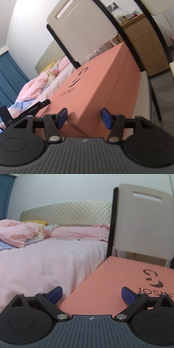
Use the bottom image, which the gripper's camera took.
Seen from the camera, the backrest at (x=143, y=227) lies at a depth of 36.1 cm.
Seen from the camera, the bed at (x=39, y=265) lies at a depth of 18.4 cm.
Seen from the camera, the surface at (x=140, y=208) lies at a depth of 35.1 cm.
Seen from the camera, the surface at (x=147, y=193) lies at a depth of 32.4 cm.
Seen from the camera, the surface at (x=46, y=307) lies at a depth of 7.1 cm.
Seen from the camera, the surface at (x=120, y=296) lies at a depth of 13.5 cm.
